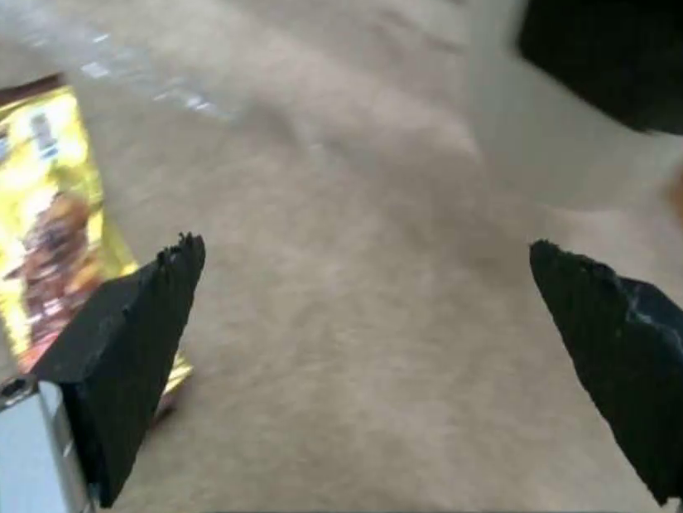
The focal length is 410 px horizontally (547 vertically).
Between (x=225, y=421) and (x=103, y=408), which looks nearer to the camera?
(x=103, y=408)

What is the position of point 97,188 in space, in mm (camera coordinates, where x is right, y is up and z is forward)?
(-176, 37, 286)

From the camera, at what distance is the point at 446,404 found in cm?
32.2

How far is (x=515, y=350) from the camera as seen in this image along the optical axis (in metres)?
0.37

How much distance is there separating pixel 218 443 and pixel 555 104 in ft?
0.84

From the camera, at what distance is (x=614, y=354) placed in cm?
9.3

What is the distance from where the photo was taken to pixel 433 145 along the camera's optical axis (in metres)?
0.49

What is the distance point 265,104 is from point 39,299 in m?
0.25

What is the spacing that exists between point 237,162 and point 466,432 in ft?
0.86

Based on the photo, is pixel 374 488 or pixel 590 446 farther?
pixel 590 446

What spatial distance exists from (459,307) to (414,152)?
0.16 metres

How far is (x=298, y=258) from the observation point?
341 millimetres

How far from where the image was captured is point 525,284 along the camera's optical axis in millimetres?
424

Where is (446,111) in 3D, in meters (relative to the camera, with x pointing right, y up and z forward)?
(0.141, 0.146, 0.540)

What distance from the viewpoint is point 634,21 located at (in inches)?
7.40

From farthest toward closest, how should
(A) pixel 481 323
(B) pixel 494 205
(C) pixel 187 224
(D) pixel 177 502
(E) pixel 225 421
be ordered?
(B) pixel 494 205, (A) pixel 481 323, (C) pixel 187 224, (E) pixel 225 421, (D) pixel 177 502

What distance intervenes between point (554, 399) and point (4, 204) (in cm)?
44.4

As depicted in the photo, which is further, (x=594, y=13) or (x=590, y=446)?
(x=590, y=446)

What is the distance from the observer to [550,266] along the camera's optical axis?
0.389ft

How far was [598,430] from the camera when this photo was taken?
36.3 cm

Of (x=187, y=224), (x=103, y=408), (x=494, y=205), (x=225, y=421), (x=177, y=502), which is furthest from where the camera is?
(x=494, y=205)

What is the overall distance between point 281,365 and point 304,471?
58 mm

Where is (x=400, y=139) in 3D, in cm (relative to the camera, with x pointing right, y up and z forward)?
(6.9, 10.3, 47.3)
